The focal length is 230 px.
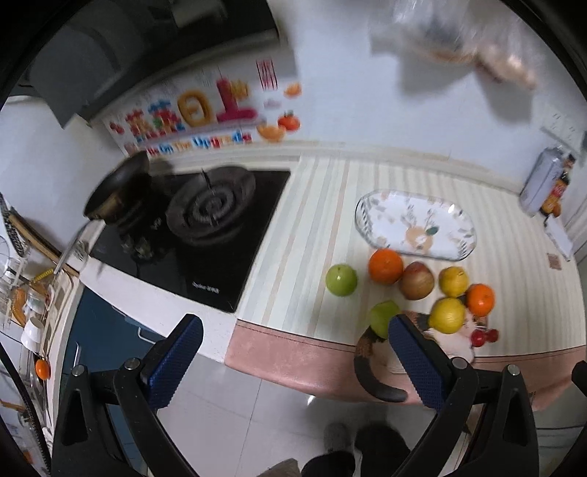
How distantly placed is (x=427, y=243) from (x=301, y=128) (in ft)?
1.350

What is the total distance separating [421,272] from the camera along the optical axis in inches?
12.30

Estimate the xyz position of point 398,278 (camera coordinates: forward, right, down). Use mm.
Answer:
(333, 165, 46)

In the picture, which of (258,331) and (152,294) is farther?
(152,294)

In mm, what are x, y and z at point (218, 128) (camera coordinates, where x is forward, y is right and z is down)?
(567, -227, -357)

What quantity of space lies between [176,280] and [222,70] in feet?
1.682

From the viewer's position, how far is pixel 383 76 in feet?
1.119

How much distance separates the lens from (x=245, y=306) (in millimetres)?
394

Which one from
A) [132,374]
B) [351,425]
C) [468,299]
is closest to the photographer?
[132,374]

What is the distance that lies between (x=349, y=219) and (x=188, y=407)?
1.289 metres

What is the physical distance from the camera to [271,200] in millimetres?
523

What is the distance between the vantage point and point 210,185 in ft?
1.837

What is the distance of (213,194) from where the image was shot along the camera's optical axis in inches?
21.32

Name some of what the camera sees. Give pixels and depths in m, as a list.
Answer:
- dark pan (117, 191): 0.488 m
- gas hob (206, 220): 0.494 m
- empty oval patterned tray (415, 224): 0.418 m
- reddish apple (416, 281): 0.308 m

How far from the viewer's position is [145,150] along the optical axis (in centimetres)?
68.9

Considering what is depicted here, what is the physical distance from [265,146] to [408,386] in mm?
658

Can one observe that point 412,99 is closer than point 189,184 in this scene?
Yes

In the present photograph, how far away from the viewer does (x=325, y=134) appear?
521 mm
